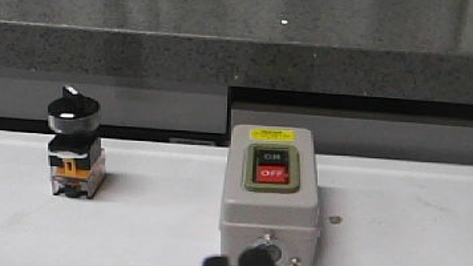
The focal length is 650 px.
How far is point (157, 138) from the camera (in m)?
0.548
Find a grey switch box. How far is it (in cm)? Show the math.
Position in the image: (269, 209)
Edges: (222, 194), (321, 201)
Span in pixels = √((321 - 222)² + (201 - 194)²) = 99 px
Actual span ≈ 5.8 cm
Distance = focal length · actual span / span in pixels = 650 · 5.8 / 99 = 38.1 cm
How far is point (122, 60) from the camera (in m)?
0.504
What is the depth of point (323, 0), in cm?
60.0
